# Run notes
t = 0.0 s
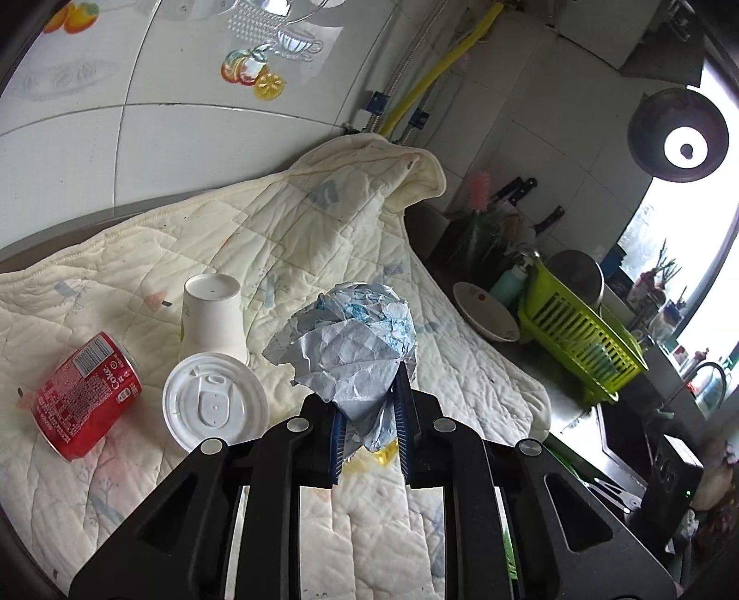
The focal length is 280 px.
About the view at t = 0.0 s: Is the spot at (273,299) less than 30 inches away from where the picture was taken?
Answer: Yes.
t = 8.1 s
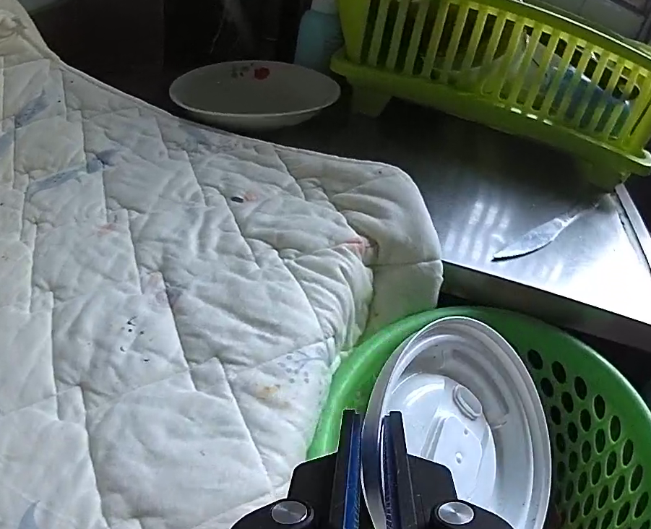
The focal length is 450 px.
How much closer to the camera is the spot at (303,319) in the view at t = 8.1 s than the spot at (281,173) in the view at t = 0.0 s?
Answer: 4.0 inches.
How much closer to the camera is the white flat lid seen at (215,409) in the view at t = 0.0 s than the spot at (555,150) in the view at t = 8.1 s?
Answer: 12.4 inches.
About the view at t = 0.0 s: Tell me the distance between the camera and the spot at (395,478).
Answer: 9.6 inches.
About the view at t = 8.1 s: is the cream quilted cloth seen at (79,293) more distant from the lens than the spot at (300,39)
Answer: No.
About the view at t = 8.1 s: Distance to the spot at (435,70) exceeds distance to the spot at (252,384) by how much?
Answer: 8.6 inches.
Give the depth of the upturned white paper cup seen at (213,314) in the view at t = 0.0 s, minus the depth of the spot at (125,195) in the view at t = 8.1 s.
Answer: -4.5 inches.
